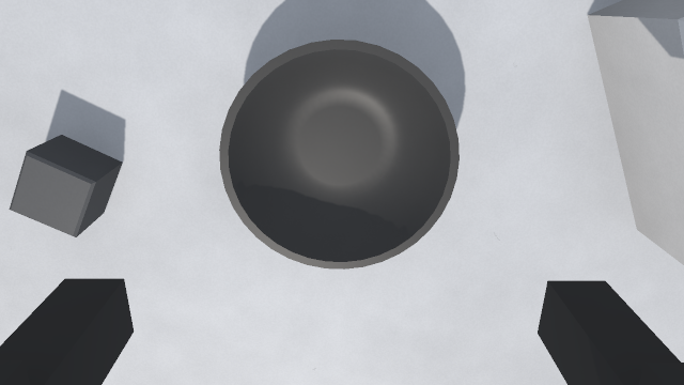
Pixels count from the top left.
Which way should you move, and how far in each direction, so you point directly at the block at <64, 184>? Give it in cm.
left 9.5 centimetres / up 0.2 centimetres

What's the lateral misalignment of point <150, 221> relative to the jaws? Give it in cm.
left 7.8 centimetres

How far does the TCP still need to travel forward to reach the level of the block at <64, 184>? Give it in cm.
7.0 centimetres

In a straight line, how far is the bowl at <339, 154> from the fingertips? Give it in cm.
9.0 centimetres

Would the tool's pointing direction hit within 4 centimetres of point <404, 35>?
no

